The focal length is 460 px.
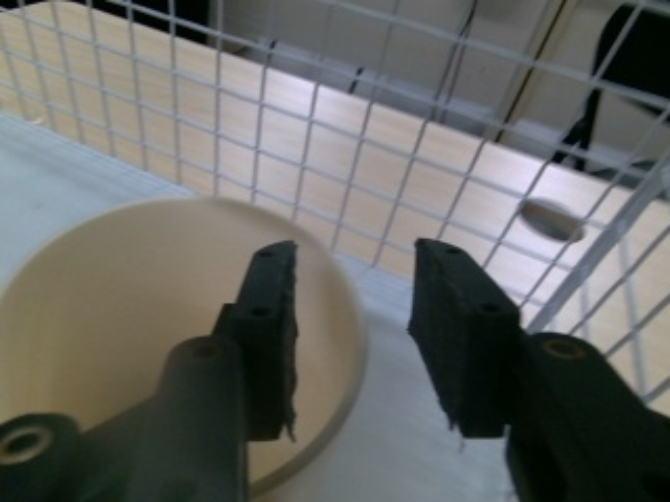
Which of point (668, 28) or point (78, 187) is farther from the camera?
point (668, 28)

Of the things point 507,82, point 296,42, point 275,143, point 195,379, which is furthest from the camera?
point 296,42

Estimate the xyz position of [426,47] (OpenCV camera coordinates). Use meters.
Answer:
(0.356, -0.802, 1.797)

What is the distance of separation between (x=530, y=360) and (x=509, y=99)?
5.449 feet

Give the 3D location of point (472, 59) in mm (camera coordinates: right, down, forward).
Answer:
(513, -719, 1723)

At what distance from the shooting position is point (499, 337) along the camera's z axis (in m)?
0.07

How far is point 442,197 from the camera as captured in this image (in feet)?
1.12

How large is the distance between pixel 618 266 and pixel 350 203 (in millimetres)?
186

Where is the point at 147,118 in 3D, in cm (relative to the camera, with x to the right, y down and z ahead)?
(-14.6, -10.4, 34.7)

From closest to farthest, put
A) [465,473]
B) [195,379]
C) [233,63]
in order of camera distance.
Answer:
[195,379] < [465,473] < [233,63]

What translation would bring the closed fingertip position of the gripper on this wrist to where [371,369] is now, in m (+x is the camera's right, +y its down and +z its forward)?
(0.012, 0.047, 0.092)

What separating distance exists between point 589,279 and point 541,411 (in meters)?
0.28

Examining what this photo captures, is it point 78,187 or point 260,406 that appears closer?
point 260,406

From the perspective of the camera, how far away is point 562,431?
0.06 metres

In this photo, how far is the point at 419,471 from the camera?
0.18 meters

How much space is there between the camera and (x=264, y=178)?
1.024 feet

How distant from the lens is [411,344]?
0.719 feet

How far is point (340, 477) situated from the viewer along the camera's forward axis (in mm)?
168

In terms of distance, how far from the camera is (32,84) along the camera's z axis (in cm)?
35.3

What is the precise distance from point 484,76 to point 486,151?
149.7 centimetres

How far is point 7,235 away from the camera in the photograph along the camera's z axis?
22.0 centimetres

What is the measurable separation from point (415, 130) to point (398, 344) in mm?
252

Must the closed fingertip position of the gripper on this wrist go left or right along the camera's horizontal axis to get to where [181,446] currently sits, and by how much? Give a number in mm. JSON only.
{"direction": "left", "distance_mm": 21}

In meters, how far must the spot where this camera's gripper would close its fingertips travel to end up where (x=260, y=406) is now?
0.04

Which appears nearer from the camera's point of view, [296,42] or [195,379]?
[195,379]

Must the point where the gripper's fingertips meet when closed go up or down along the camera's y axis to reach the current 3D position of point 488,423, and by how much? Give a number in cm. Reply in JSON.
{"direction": "down", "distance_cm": 2.4}

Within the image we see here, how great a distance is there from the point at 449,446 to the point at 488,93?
1.78 m
